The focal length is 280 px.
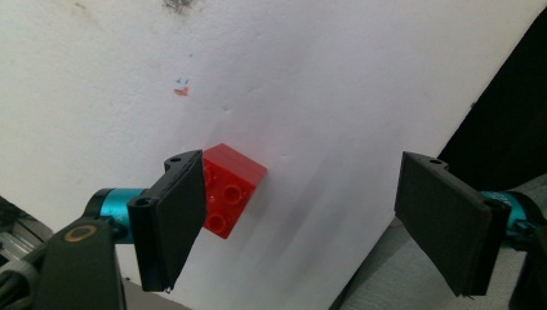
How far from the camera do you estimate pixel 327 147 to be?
0.518 ft

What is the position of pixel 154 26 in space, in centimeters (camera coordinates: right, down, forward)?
(-6.9, -7.5, 16.3)

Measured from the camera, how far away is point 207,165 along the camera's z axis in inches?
5.08

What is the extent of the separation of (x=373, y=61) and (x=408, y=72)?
19 millimetres

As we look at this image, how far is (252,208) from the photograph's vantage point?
169 mm

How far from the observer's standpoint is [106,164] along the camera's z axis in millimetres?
179

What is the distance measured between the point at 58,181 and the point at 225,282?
0.130 metres

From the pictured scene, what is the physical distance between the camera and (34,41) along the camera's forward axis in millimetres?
175

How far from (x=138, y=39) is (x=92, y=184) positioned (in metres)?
0.097

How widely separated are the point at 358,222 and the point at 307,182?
0.122ft

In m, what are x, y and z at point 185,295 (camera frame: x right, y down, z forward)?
(-0.057, 0.092, 0.182)

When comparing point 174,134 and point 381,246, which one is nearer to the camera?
point 174,134

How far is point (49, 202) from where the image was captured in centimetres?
18.8

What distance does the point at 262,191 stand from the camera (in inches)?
6.55

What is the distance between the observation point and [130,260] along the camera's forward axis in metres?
0.186

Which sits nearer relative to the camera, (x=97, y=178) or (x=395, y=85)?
(x=395, y=85)

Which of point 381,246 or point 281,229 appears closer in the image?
point 281,229

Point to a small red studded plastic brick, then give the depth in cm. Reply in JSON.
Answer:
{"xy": [234, 187], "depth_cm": 12.6}
